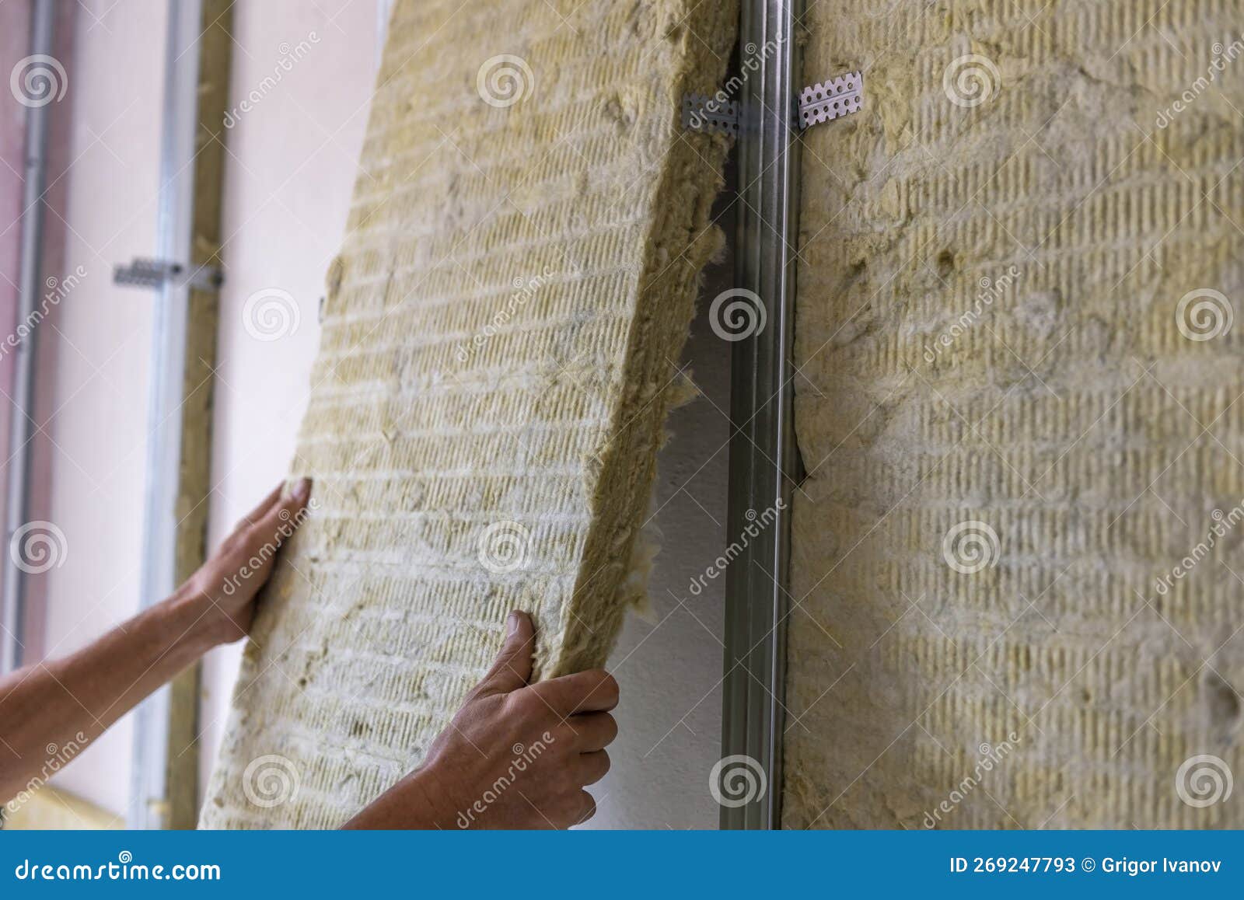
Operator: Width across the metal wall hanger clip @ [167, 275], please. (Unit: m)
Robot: 0.03
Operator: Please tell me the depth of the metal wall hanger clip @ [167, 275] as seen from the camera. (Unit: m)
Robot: 1.95
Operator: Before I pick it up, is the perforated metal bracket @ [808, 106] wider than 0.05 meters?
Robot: no
